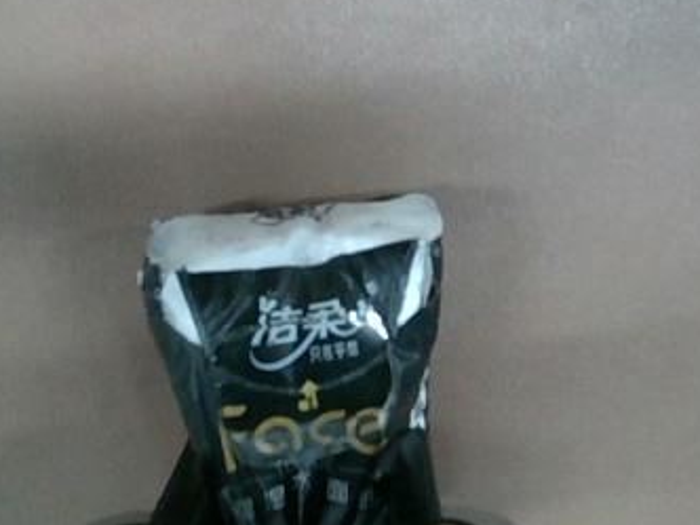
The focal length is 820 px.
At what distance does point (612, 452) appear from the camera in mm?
172

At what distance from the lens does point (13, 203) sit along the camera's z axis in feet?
0.517

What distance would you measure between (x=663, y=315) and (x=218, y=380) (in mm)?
91

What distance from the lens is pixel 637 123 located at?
156 mm

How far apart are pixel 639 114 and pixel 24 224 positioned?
0.398 feet

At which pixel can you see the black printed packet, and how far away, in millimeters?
[306,374], 131 millimeters

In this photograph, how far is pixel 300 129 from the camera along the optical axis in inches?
6.11

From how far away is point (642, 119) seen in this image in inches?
6.13

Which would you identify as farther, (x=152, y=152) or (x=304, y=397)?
(x=152, y=152)

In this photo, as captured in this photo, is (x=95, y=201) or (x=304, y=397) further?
(x=95, y=201)

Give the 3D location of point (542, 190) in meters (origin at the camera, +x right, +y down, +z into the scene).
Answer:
(0.038, -0.014, 0.159)

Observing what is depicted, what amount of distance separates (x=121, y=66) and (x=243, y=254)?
0.165ft

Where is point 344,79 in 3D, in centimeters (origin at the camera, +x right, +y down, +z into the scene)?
(-0.1, -3.5, 15.3)

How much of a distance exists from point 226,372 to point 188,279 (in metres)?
0.016

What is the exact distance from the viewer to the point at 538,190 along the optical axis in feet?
0.521

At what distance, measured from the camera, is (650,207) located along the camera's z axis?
0.160 meters

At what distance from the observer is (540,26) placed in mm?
151
